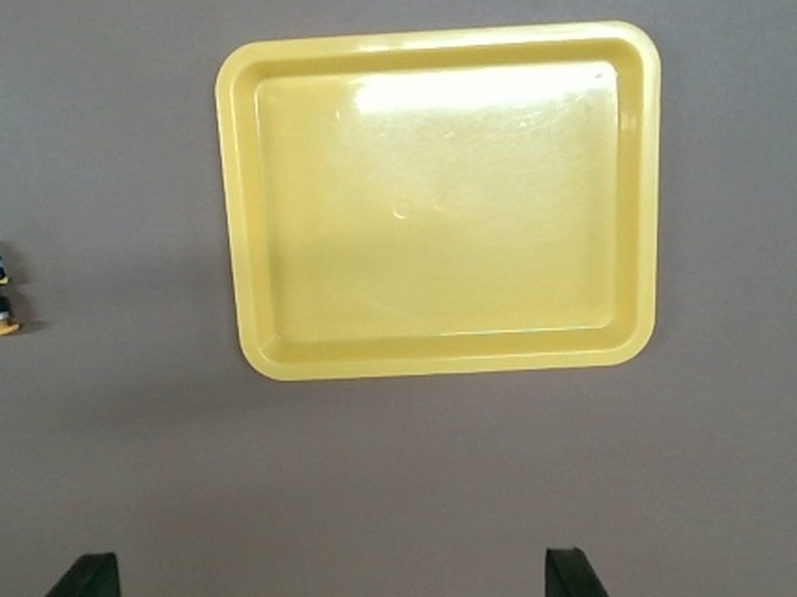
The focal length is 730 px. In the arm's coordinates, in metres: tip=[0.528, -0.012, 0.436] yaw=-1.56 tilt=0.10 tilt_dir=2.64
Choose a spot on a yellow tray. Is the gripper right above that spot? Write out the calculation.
Yellow tray: pixel (445, 191)
Going straight down, the gripper lands at: (387, 267)
Error right in the picture ≈ 0.047 m
Error up in the picture ≈ 0.061 m
Picture right, in the arm's axes = (cos(yaw), sin(yaw)) = (cos(-1.56), sin(-1.56)) = (0.011, -1.000)
Picture up, in the arm's axes = (-sin(yaw), cos(yaw)) = (1.000, 0.011)
Move = error right × picture right + error up × picture up = 0.047 × (0.011, -1.000) + 0.061 × (1.000, 0.011) = (0.062, -0.046) m
Goal = tip + move = (0.528, -0.012) + (0.062, -0.046) = (0.590, -0.058) m
Length of the move = √(0.062² + (-0.046)²) = 0.077 m
Lined up (within 0.02 m)? 0.077 ≥ 0.02, so no
